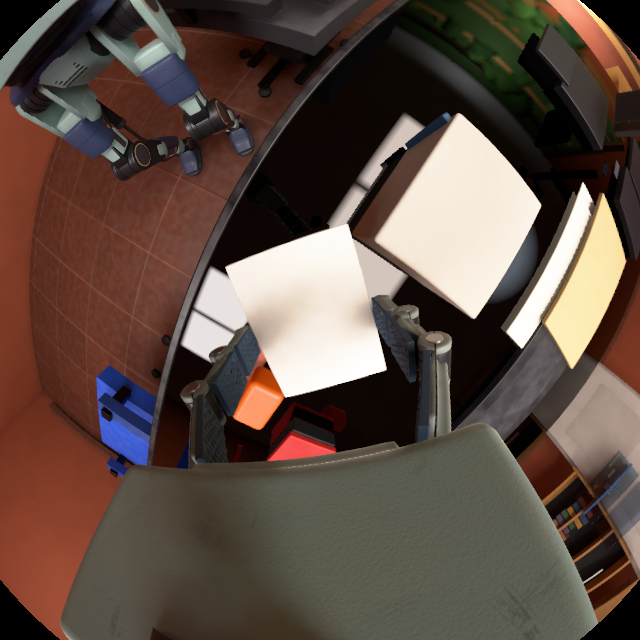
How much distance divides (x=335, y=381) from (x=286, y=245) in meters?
0.115

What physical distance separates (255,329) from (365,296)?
0.278 feet

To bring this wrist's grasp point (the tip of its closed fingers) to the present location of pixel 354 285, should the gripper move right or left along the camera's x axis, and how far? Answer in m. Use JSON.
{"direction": "right", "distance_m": 0.029}

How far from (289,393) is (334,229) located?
0.137 metres

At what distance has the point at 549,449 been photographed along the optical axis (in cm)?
154.3

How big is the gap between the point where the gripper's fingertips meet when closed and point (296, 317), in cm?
2.0

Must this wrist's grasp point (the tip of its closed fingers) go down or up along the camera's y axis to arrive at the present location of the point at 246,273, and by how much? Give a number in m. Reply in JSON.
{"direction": "up", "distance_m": 0.043}

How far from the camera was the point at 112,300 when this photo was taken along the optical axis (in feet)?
3.585

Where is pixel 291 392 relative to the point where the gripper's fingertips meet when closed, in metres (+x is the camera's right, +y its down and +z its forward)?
(-0.020, 0.051, 0.035)

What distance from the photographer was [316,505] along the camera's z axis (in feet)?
0.112

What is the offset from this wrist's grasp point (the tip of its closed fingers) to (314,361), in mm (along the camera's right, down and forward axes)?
(0, 22, 24)

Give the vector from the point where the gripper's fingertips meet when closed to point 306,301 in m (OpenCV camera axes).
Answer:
(-0.005, -0.024, 0.005)

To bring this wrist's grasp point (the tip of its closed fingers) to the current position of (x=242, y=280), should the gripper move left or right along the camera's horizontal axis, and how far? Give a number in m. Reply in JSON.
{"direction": "left", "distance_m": 0.050}

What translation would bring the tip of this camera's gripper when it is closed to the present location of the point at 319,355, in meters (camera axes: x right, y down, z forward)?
(0.004, 0.017, 0.022)

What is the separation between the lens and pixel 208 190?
0.919 m

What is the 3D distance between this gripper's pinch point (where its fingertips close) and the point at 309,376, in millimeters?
46

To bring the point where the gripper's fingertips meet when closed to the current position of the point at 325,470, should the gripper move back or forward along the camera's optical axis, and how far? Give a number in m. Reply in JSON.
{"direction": "back", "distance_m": 0.129}

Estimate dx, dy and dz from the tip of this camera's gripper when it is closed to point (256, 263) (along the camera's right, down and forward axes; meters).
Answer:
(-0.039, -0.049, -0.006)

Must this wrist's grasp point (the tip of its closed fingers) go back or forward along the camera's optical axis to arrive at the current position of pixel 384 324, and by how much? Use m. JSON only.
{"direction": "back", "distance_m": 0.019}

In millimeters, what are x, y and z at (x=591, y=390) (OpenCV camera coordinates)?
(2531, 657, 1236)
